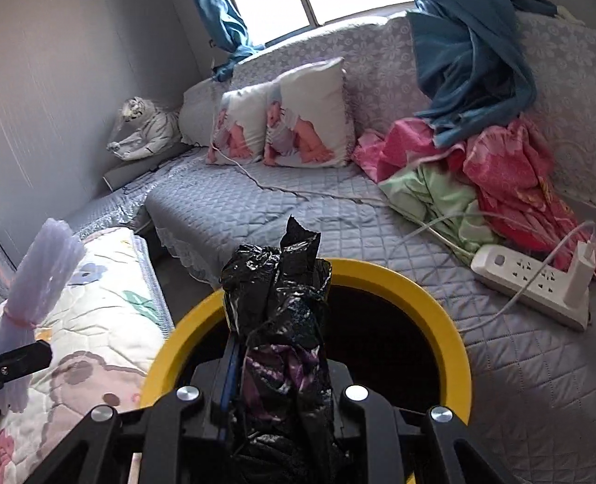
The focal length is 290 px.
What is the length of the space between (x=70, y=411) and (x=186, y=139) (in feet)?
7.194

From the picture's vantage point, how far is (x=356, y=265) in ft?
0.906

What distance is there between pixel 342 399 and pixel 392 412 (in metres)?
0.016

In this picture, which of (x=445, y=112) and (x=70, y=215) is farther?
(x=70, y=215)

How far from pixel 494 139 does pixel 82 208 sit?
2.361 m

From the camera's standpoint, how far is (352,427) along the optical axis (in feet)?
0.214

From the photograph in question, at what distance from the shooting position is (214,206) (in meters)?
0.802

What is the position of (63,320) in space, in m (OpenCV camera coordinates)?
(-0.320, 0.102, 0.282)

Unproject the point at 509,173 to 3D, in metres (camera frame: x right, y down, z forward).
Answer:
(0.355, -0.122, 0.373)

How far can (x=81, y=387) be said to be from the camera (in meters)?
0.189

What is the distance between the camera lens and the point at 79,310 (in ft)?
0.973

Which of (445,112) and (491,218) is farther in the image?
(445,112)

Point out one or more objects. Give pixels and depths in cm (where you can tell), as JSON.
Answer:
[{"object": "grey sofa", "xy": [272, 209], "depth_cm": 68.4}, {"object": "black bag", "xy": [282, 335], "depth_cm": 8.7}, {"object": "yellow bin", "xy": [453, 335], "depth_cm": 18.2}, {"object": "white power strip", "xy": [536, 287]}]

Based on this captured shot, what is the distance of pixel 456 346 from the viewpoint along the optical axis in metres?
0.174

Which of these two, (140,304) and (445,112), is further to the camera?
(445,112)

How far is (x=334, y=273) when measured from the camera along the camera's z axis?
0.925 ft

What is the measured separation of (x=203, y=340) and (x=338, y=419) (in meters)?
0.236

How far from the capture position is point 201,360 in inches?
10.35
